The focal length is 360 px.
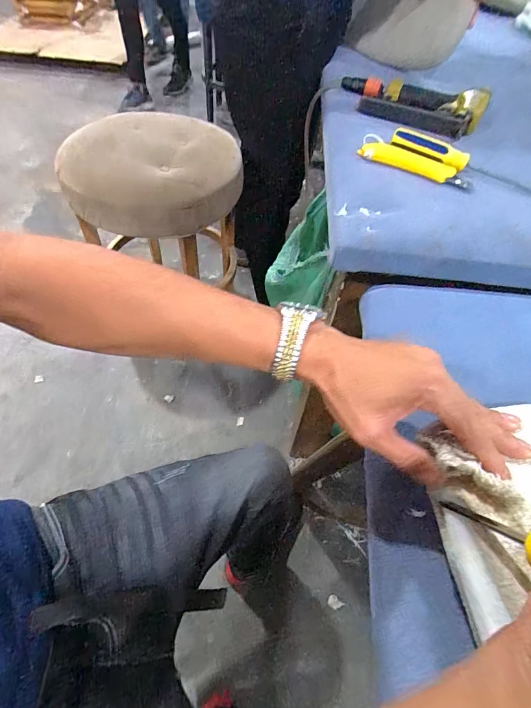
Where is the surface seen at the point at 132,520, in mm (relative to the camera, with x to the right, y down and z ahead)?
(-167, 209, 456)

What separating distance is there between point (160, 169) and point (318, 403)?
2.379ft

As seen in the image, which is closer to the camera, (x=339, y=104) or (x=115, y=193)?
(x=339, y=104)

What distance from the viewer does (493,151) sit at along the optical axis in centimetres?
57.2

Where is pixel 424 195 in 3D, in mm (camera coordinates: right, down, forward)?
(210, -209, 479)

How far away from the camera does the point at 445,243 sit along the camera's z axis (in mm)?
432

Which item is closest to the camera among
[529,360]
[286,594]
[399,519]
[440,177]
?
[399,519]

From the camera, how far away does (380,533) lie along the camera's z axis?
294 millimetres

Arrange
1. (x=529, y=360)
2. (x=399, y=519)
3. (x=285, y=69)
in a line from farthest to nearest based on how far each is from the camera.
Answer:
(x=285, y=69), (x=529, y=360), (x=399, y=519)

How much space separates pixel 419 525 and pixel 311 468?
77.4cm

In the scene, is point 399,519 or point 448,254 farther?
point 448,254

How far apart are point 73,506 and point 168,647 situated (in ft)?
0.648

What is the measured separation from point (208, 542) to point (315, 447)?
23.37 inches

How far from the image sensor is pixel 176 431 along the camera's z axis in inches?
44.37

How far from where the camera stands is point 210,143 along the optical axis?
0.896 metres

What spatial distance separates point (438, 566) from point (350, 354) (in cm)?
16.8

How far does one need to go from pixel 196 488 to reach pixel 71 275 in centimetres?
34.6

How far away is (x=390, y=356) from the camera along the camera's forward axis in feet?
0.839

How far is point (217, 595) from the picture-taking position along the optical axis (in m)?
0.485

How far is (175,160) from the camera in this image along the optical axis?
88.5 cm

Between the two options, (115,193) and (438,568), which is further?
(115,193)

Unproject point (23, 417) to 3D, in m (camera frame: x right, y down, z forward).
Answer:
(-0.735, 0.192, 1.100)

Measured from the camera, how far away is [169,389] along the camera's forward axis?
1168 mm
